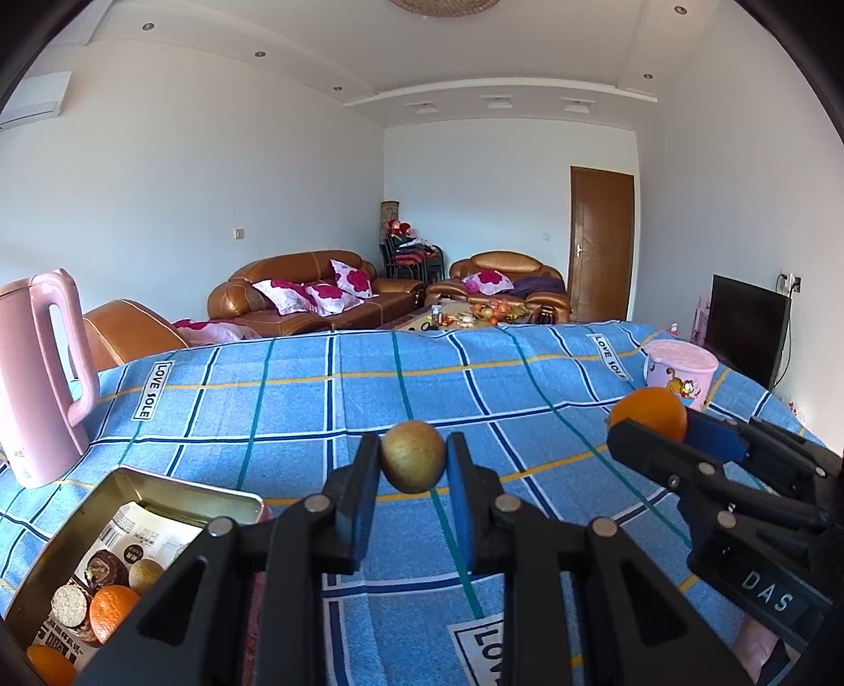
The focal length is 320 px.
To get the pink cartoon cup more centred, should the arm rotate the camera a bit right?
Yes.
If a person looks straight into the lens, is the brown-green round fruit near (411,446) on their left side relative to the pink cartoon cup?
No.
To slide the metal tin near (183,501) to the nearest side edge of the photo, which way should it move, left or right?
Left.
To touch the brown-green round fruit near (411,446), would the camera have to travel farther than the pink cartoon cup is from it?
No.
